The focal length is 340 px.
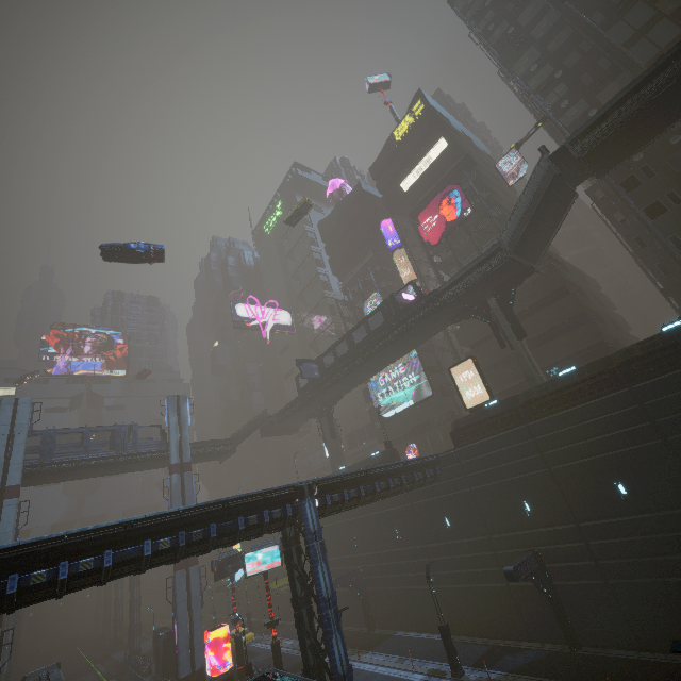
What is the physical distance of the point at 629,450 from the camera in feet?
60.1

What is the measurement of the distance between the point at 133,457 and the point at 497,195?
166ft

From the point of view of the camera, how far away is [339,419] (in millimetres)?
60344

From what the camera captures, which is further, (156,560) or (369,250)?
(369,250)

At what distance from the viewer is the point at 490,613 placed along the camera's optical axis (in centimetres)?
2344

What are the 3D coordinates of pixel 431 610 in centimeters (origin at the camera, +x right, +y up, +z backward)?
(719, -2131, -2691)

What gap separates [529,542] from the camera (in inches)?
854

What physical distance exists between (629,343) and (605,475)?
21577 millimetres

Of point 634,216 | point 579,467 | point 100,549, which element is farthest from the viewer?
point 634,216

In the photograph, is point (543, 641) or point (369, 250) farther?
point (369, 250)

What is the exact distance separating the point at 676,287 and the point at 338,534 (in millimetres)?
38050

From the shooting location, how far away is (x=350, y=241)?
2175 inches

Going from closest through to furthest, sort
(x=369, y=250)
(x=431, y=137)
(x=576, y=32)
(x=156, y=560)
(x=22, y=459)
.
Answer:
(x=156, y=560), (x=22, y=459), (x=576, y=32), (x=431, y=137), (x=369, y=250)

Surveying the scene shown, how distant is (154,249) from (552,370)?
36.8m

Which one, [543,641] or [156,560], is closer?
[156,560]

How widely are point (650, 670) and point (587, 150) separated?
2839 centimetres

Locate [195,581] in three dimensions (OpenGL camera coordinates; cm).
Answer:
(-1412, -2342, -3309)

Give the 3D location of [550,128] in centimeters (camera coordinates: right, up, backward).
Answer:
(2178, 2200, -3528)

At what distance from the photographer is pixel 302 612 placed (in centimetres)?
1847

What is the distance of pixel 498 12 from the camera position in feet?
122

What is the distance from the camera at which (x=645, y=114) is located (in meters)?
20.6

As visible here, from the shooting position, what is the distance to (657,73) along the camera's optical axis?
19266mm

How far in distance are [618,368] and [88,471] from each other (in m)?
45.9
